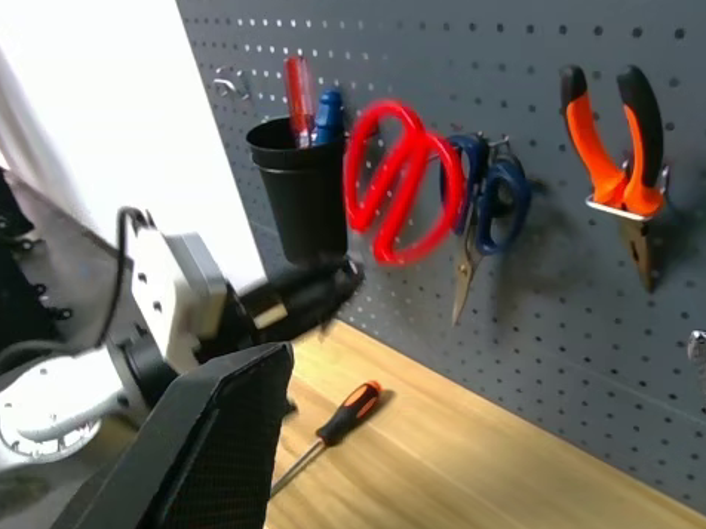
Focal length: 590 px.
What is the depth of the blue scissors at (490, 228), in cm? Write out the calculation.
True size ≈ 5.1 cm
Opposite edges: (455, 229), (523, 228)
Size in pixels = sqrt((523 - 455)^2 + (229 - 228)^2) = 68 px
Depth = focal length * true size / size in pixels = 590 * 5.1 / 68 = 44.2 cm
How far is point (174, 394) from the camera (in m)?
0.08
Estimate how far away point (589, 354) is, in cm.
48.2
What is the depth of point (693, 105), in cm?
32.1
